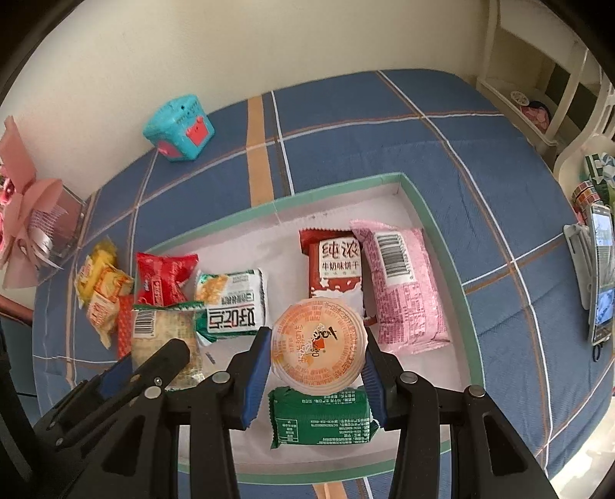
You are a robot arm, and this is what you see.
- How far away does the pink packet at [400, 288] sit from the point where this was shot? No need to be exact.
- About 14 cm from the camera.
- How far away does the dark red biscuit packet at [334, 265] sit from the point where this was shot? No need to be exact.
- About 17 cm from the camera.
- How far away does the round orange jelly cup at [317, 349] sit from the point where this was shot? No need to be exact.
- About 11 cm from the camera.
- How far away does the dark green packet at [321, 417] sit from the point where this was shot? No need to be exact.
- About 14 cm from the camera.
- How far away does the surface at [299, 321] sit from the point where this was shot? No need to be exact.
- About 11 cm from the camera.
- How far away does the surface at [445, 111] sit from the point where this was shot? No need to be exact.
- About 25 cm from the camera.
